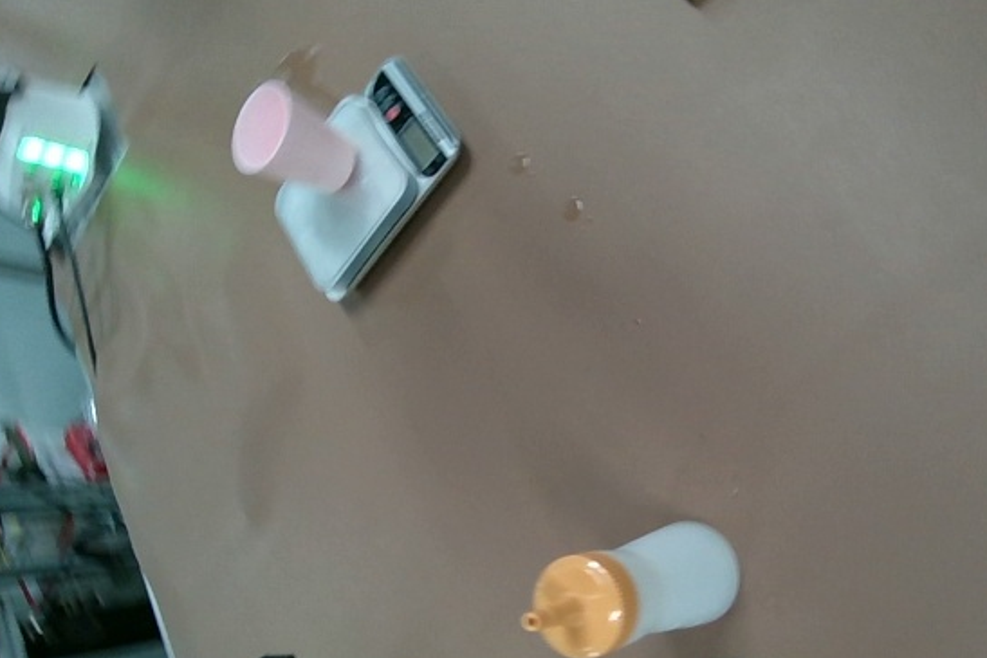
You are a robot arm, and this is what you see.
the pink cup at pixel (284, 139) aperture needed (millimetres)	68
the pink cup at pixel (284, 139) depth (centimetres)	57
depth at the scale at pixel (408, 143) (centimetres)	64
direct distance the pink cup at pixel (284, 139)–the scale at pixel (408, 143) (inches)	4
